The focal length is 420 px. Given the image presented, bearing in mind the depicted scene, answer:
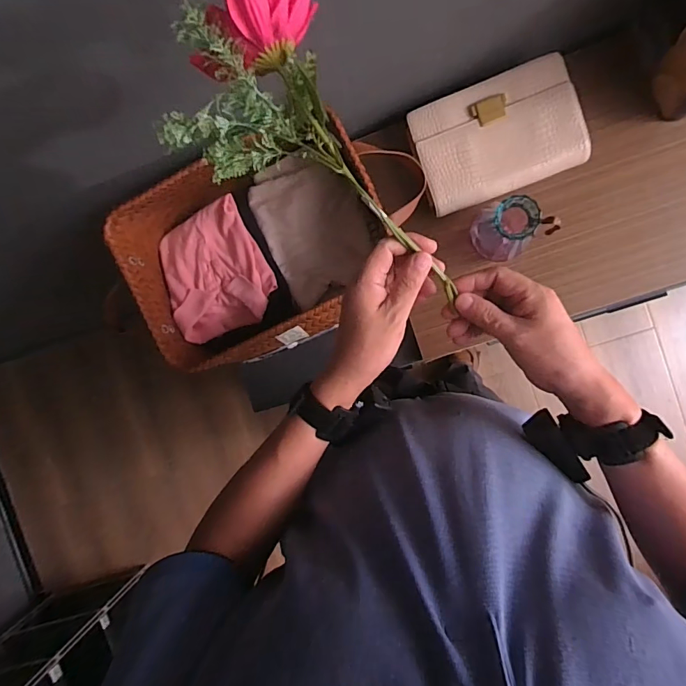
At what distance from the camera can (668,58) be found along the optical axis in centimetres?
60.8

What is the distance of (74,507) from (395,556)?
1676 millimetres

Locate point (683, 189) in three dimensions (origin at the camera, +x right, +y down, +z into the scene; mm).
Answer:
(546, -245, 681)

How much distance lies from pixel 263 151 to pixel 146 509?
1.624m

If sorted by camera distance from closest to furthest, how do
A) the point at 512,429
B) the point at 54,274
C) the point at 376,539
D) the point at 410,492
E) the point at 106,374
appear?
the point at 376,539 → the point at 410,492 → the point at 512,429 → the point at 54,274 → the point at 106,374

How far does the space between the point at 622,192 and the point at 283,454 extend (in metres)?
0.685

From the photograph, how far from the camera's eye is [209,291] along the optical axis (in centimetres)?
72.8

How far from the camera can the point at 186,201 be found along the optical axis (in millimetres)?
728

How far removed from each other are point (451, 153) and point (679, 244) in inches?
15.85

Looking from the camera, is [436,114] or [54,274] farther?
[54,274]

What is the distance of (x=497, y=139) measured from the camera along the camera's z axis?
25.19 inches

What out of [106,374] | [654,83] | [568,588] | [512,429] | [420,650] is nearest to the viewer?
[420,650]

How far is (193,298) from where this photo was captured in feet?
2.394

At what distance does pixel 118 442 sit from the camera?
1.562m

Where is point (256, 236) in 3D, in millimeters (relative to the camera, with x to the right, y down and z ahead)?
(-146, -180, 719)

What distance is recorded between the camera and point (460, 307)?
14.92 inches

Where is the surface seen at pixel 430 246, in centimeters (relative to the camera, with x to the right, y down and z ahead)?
(7.5, -8.2, 36.1)

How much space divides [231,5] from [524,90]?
1.700ft

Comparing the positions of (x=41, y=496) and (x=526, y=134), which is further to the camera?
(x=41, y=496)

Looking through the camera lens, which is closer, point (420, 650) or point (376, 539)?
point (420, 650)

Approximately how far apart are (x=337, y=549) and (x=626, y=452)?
24.7 cm

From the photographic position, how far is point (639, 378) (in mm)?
1338

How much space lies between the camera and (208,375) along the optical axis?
1.345 metres
